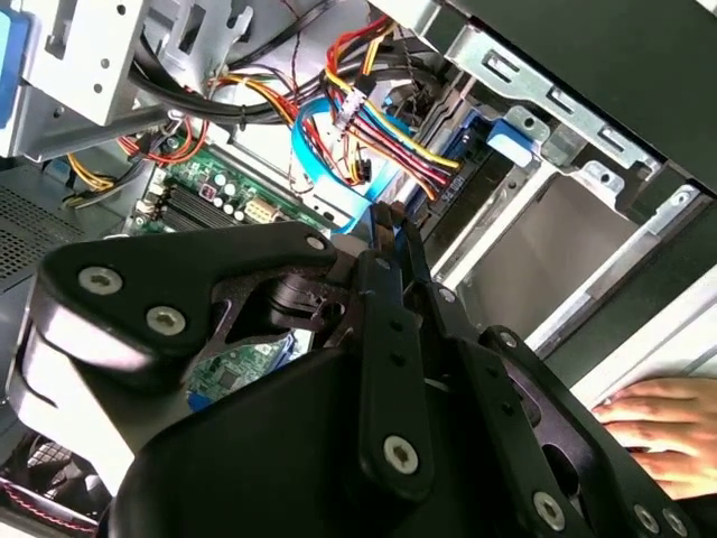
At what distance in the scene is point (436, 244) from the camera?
0.617ft

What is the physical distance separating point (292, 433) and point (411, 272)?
0.250 feet

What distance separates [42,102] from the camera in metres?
0.19

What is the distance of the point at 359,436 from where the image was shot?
0.06m

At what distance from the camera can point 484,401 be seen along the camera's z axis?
0.08m

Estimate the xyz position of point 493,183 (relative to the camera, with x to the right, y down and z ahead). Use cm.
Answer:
(5.4, -3.3, 17.4)

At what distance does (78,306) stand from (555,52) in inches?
5.63

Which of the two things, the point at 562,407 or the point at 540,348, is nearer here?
the point at 562,407

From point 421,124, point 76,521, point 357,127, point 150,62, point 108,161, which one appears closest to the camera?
point 357,127

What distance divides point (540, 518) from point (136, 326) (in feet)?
0.22

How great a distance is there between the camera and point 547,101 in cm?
14.5

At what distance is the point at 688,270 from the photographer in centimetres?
15.8

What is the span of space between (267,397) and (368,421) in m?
0.02

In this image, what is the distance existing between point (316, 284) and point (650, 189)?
124 mm

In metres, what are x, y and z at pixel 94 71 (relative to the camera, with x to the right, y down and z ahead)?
(-0.098, -0.073, 0.163)

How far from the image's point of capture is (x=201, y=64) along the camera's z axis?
256 mm

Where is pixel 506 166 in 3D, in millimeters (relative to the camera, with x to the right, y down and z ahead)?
(58, -39, 171)

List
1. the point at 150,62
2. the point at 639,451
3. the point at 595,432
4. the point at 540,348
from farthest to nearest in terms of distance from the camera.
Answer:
1. the point at 639,451
2. the point at 150,62
3. the point at 540,348
4. the point at 595,432

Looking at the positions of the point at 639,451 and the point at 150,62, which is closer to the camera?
the point at 150,62

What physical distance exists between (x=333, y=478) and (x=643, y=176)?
15.1 centimetres

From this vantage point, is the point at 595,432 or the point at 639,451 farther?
the point at 639,451

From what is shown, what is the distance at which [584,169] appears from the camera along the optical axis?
16.2 cm

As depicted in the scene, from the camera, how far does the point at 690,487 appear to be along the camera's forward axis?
14.08 inches
